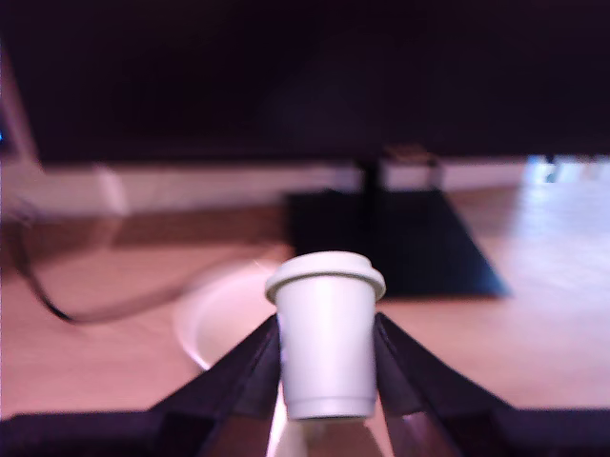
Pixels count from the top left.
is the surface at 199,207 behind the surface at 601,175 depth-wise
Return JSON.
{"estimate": false}
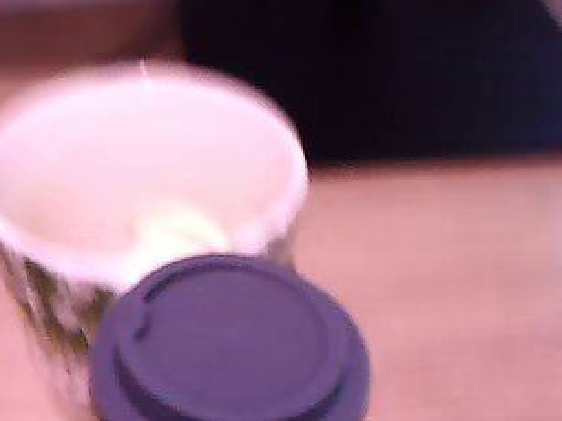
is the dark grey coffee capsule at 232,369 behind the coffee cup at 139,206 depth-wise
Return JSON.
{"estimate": false}
